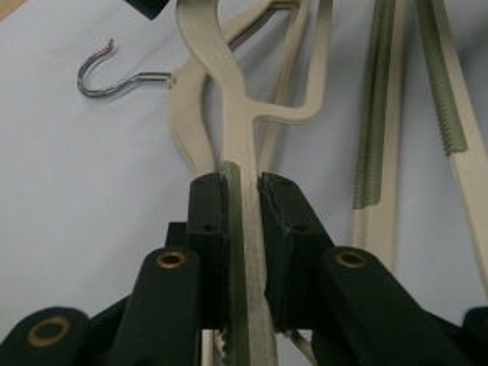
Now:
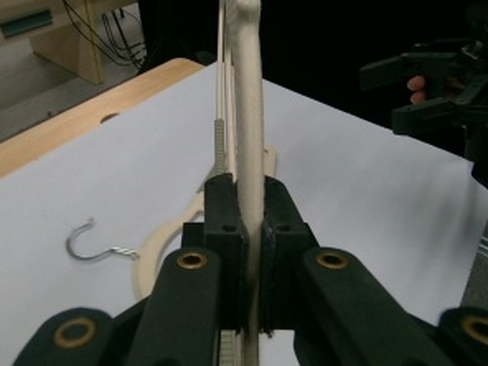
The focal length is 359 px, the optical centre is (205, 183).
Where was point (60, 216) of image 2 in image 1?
[73, 47]
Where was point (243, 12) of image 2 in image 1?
moved
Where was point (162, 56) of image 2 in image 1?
out of view
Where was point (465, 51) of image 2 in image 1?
out of view
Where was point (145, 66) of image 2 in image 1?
out of view
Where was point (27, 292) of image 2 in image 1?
[29, 148]
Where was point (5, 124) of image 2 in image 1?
hidden
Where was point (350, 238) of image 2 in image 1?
out of view
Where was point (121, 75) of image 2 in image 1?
out of view
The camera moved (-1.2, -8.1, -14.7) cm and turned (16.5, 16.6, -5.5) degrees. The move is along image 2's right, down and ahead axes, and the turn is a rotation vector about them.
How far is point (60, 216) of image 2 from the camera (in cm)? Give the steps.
Same point in image 1: (73, 47)
Lens distortion: small
Without the rotation = (73, 47) rotated by (-16.5, -16.6, 5.5) degrees = (-37, 127)
Shift in x = -37 − 60 = -97 px
Pixels from centre = -37 − 205 = -242 px
Depth = (focal length × move right − pixels from centre × move ahead) / shift = (359 × (-1.2) − (-242) × (-14.7)) / (-97) = (-430.8 − 3557.4) / (-97) = -3988.2 / (-97) = 41.1 cm
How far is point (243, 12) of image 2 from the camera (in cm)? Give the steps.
Same point in image 1: it moved, so can't triangulate
Estimated depth ≈ 7.9 cm
